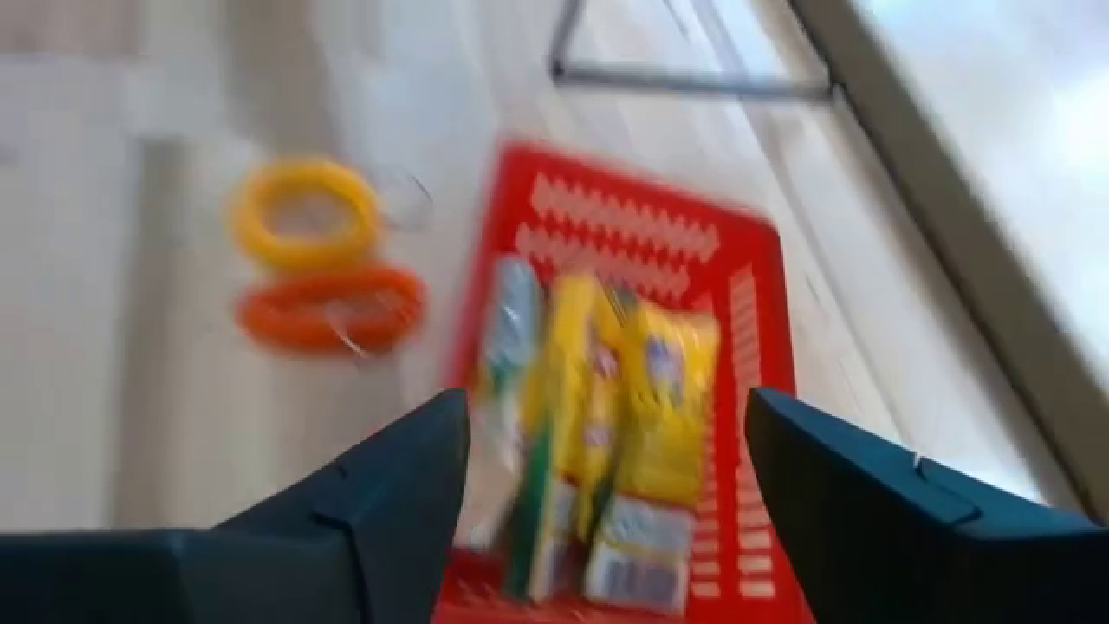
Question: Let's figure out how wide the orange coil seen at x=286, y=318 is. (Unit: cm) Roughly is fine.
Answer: 3 cm

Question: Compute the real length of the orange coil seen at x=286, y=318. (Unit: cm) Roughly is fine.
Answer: I'd guess 6 cm.

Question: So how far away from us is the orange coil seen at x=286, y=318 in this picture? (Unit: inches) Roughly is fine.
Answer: About 8 in from the camera.

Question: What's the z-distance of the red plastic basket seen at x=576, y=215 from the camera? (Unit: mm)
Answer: That's 223 mm.

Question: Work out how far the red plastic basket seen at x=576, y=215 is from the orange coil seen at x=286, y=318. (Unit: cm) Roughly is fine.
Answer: The distance is about 11 cm.

